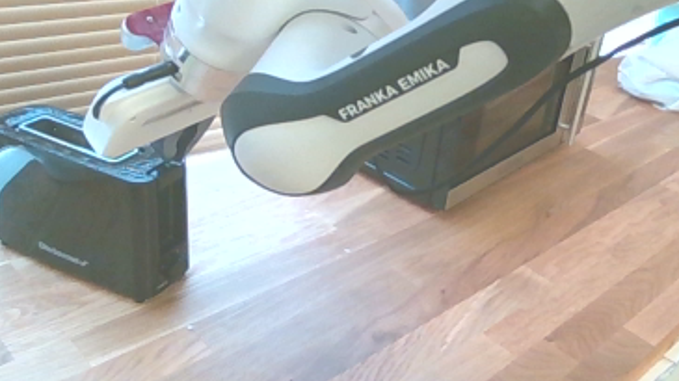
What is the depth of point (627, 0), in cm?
40.1
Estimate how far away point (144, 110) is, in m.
0.59
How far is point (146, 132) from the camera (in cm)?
62.5
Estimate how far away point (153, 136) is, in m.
0.64
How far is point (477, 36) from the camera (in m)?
0.40
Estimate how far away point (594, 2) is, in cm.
40.0
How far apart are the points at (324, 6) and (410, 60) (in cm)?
13.6
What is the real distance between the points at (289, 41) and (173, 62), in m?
0.13
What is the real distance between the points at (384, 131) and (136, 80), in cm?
23.0
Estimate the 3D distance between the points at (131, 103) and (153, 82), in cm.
2.3
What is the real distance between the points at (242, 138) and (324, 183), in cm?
6.1
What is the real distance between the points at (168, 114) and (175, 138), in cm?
7.8
